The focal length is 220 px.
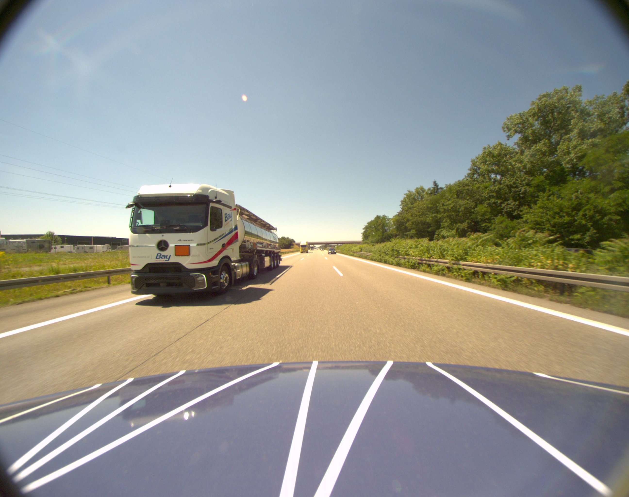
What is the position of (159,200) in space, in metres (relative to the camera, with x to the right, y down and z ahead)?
(-4.78, -1.53, 6.75)

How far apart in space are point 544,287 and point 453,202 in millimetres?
45755

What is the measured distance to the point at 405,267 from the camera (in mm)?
15696

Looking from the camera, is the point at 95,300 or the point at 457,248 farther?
the point at 457,248

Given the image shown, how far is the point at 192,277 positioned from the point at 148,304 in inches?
82.3

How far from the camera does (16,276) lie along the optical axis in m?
10.3

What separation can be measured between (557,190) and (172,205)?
51176mm

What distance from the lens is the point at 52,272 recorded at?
38.3 ft

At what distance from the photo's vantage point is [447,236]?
5471cm

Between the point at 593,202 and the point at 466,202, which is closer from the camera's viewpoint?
the point at 593,202

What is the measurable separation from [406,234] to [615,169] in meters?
50.1

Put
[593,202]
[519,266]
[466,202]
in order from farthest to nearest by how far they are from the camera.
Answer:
[466,202] → [593,202] → [519,266]

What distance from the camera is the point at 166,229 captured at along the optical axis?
8.01 m

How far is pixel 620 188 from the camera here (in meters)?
26.9

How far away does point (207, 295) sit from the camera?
265 inches

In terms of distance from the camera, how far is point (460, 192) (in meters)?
46.5

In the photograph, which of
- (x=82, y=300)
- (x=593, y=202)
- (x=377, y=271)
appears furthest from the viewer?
(x=593, y=202)

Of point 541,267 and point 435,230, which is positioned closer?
point 541,267

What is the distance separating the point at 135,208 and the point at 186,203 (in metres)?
1.53

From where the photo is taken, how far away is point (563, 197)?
1328 inches

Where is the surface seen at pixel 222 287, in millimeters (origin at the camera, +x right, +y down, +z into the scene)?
(-3285, 1307, 7816)

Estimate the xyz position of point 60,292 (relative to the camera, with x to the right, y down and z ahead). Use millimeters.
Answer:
(-12337, 1982, 10681)

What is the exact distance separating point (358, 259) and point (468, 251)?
1738 centimetres
